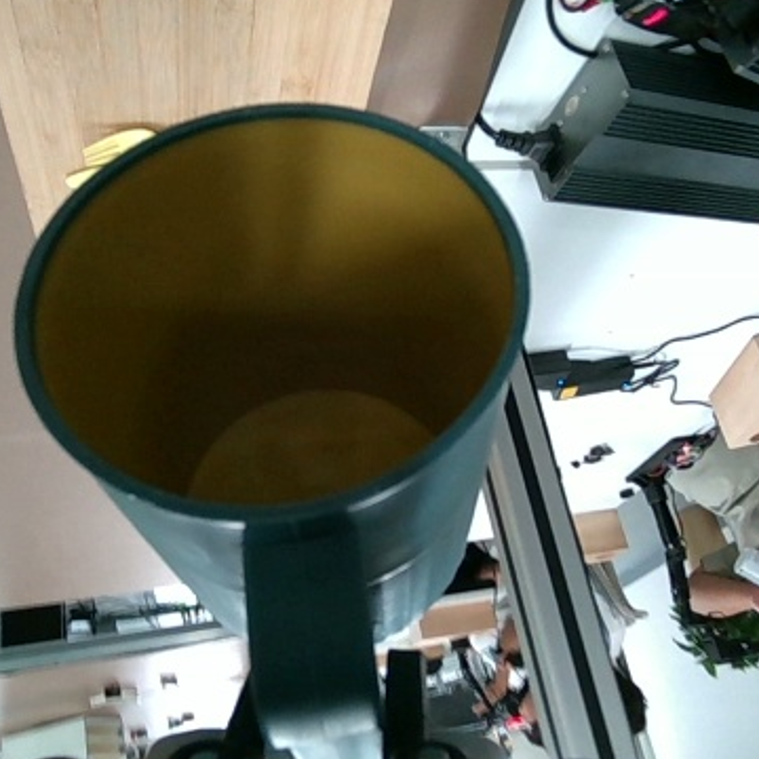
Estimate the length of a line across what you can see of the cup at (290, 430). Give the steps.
Real size ≈ 7.3 cm
Edge pixels: (145, 534), (523, 265)
Size in the image = √((523 − 145)² + (534 − 265)²) = 464 px
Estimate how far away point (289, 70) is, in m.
0.53
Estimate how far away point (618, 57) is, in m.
0.58
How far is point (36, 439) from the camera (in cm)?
96.3
